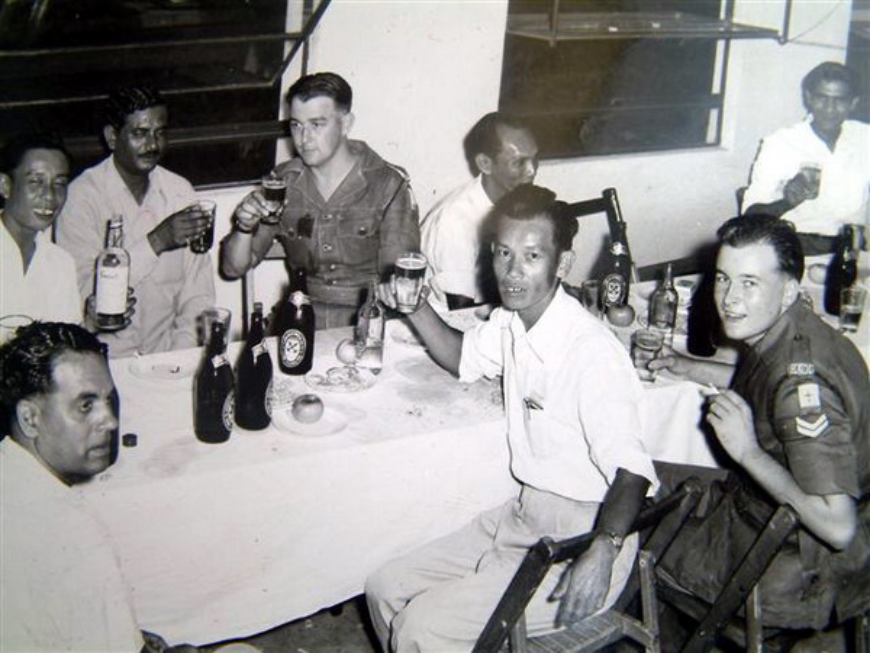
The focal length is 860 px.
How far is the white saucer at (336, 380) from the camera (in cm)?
274.6
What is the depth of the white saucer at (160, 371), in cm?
270.9
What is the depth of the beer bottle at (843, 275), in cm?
377.7
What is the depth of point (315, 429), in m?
2.459
